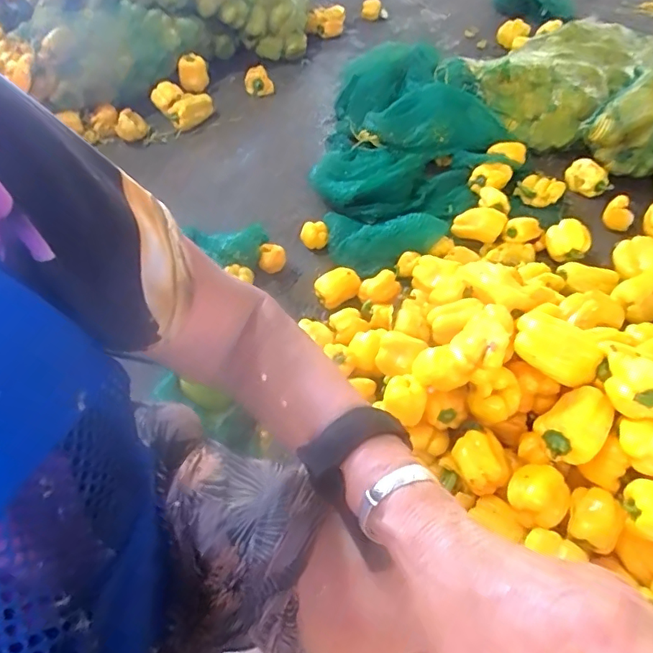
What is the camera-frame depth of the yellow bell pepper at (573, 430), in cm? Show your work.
Edge pixels: (548, 452), (608, 399)
True size across the line of sight ≈ 11.3 cm
Size in pixels = √((608 - 548)² + (452 - 399)²) = 80 px
Focal length ≈ 520 px
Distance = focal length · true size / size in pixels = 520 · 11.3 / 80 = 73.5 cm
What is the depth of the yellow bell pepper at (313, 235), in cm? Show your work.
Edge pixels: (313, 221), (313, 250)
True size across the line of sight ≈ 6.8 cm
Size in pixels = 250 - 221 = 29 px
Distance = focal length · true size / size in pixels = 520 · 6.8 / 29 = 121.9 cm
